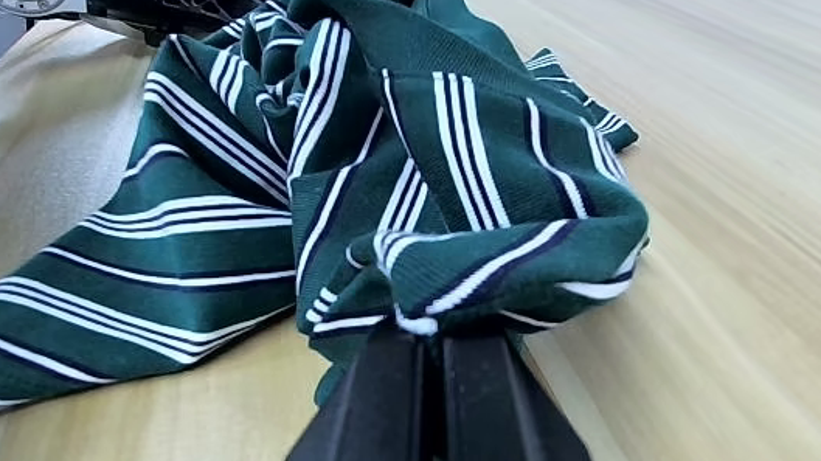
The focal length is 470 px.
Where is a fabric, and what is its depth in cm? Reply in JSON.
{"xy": [353, 160], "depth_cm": 13.3}
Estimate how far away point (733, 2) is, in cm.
40.7
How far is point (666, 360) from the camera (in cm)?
14.3
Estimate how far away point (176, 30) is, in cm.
31.9
